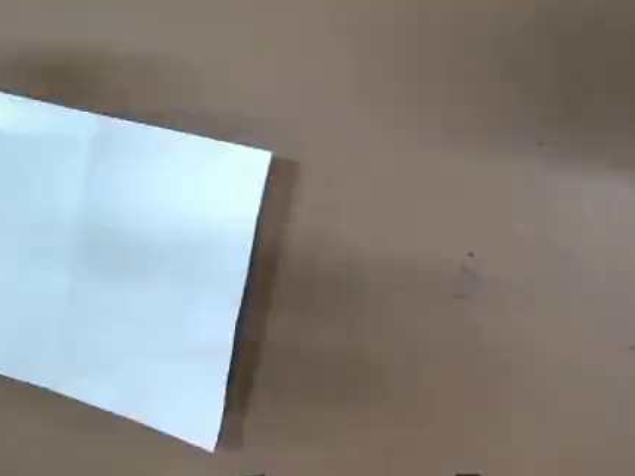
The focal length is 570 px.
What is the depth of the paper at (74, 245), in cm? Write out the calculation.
Physical span ~ 20.7 cm
Opposite edges: (43, 386), (104, 117)
Span in pixels = sqrt((104 - 43)**2 + (386 - 117)**2) = 276 px
Depth = focal length * physical span / span in pixels = 570 * 20.7 / 276 = 42.8 cm
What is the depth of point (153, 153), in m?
0.40
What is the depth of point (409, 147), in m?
0.37
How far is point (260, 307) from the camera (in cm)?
39.6
